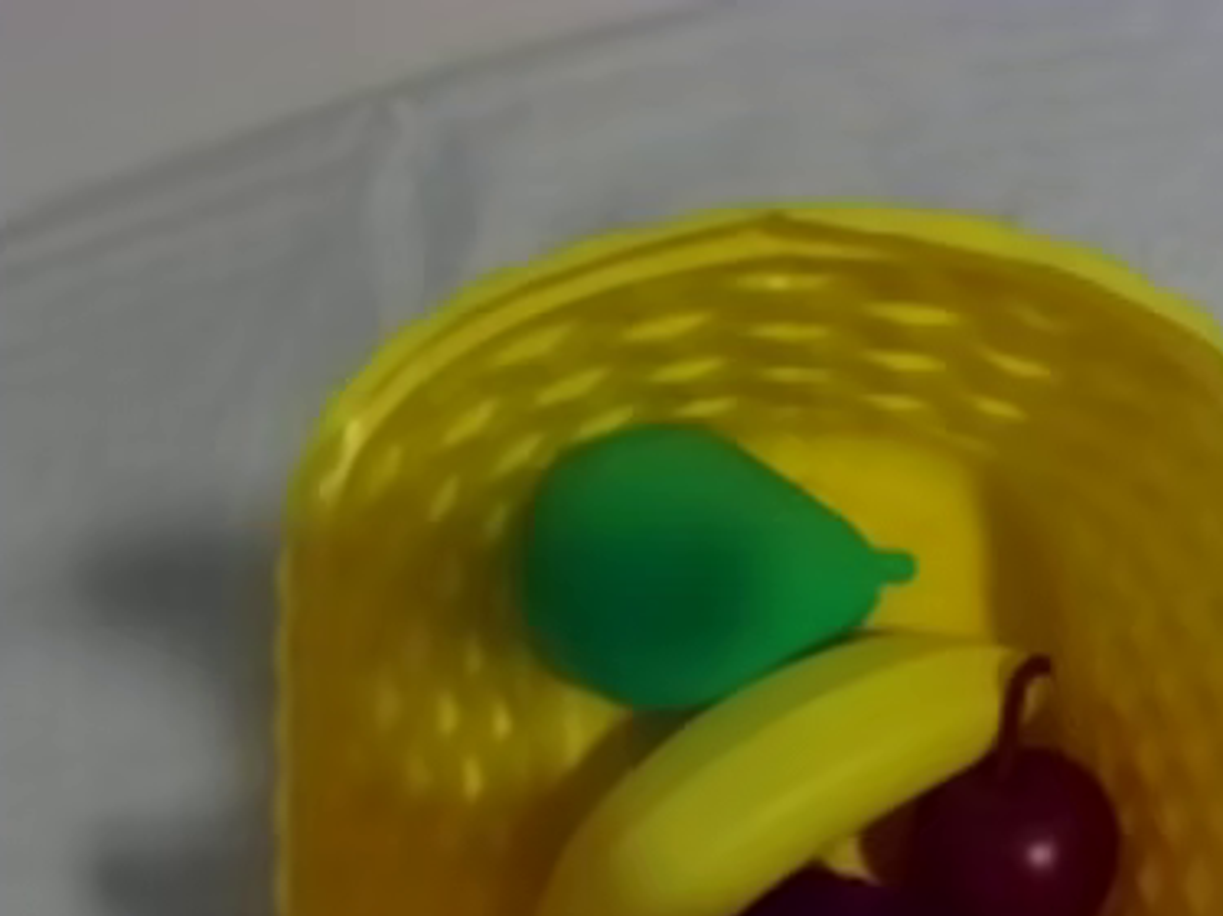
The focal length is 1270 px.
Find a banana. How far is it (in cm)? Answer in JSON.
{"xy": [862, 722], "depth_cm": 27.1}
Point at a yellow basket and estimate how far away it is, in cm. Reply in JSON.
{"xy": [993, 392], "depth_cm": 27.3}
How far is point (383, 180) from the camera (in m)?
0.359
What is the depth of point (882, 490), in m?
0.316
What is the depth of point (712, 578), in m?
0.278
